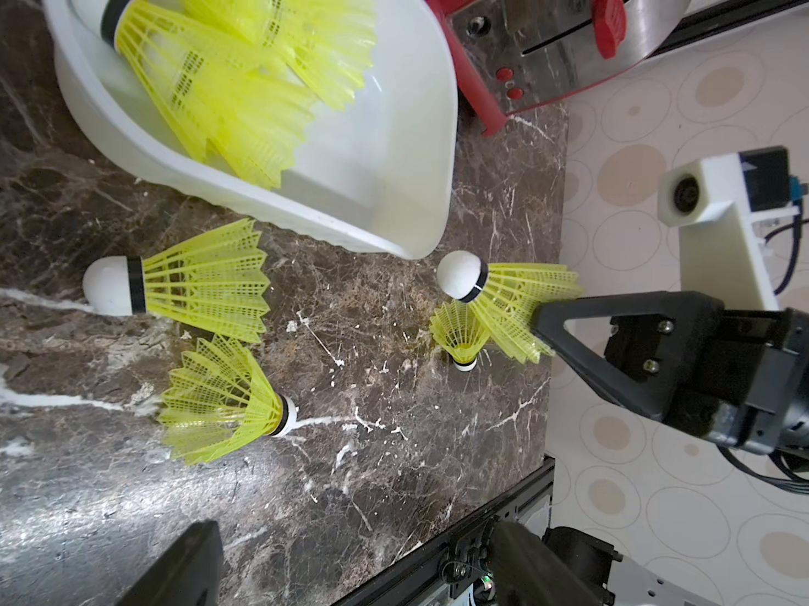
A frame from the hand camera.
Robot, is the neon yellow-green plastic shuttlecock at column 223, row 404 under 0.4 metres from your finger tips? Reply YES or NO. YES
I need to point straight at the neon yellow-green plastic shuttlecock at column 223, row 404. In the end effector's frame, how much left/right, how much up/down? left: 0.082 metres, down: 0.055 metres
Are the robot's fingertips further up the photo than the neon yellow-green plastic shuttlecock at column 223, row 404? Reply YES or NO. NO
